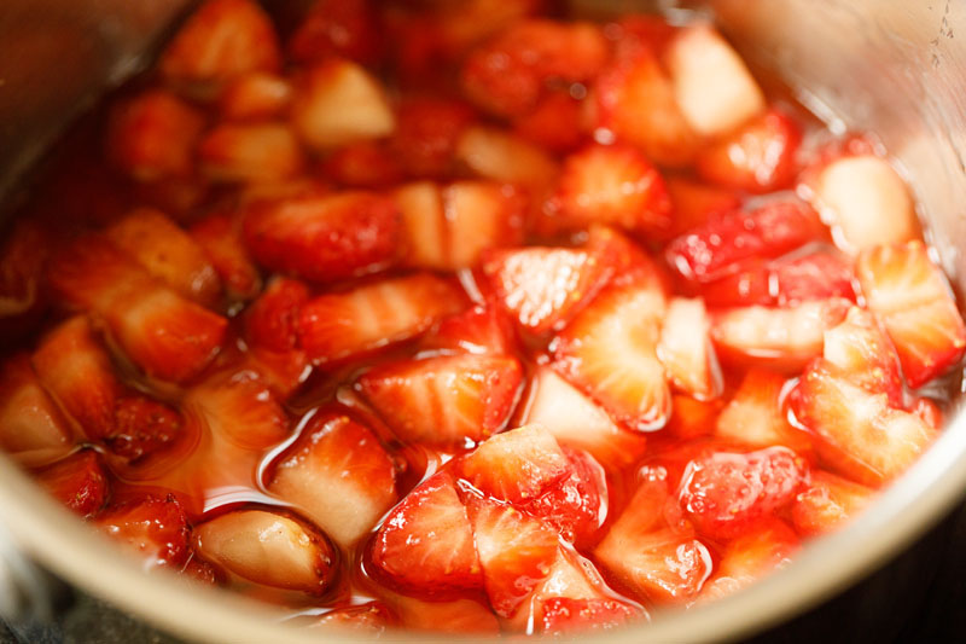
Does point (562, 156) or point (93, 458) sit farther from the camera?
a) point (562, 156)
b) point (93, 458)
a
What's the depth to the halved strawberry @ (374, 315)?
a) 26.1 cm
b) 15.1 cm
a
does the camera sit more than 49 cm from point (347, 54)
a) Yes
b) No
b
Under 10 cm from the camera, point (316, 5)?
a) No
b) Yes
a
